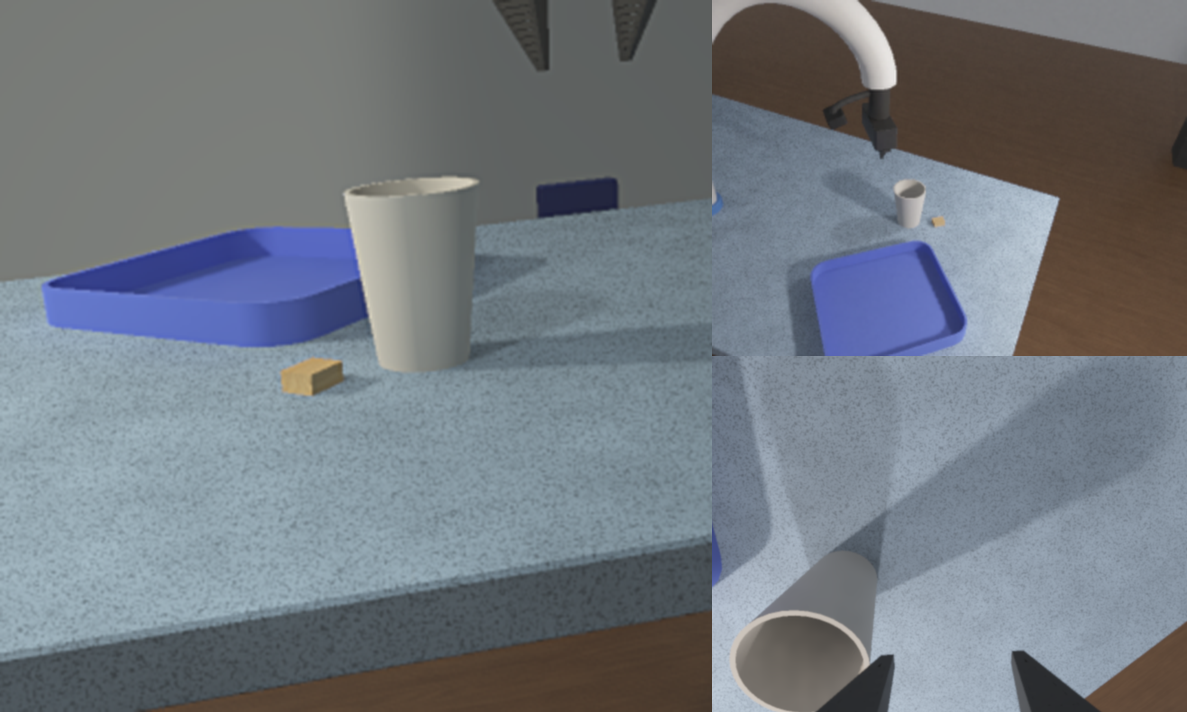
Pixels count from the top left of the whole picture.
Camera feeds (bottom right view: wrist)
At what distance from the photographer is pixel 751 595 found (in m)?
0.29

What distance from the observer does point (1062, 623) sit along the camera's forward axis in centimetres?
31.2

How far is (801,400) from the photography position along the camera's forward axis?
0.23 meters

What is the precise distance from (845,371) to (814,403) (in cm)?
3.2

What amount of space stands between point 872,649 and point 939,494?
0.527ft

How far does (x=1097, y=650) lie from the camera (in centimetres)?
32.7

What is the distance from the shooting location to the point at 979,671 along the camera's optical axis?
1.078ft

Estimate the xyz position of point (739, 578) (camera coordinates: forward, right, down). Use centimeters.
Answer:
(28.0, -17.2, 3.6)

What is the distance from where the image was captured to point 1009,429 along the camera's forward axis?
0.24 meters

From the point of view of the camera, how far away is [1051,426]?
9.65 inches

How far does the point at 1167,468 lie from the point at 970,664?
0.25m

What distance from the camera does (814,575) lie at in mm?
225

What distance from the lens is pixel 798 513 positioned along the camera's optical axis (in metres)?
0.26

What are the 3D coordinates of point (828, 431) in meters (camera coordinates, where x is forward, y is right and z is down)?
(0.240, -0.087, -0.073)

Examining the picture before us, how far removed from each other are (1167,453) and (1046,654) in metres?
0.21

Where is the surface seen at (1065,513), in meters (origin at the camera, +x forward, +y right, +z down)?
(0.271, 0.097, -0.017)
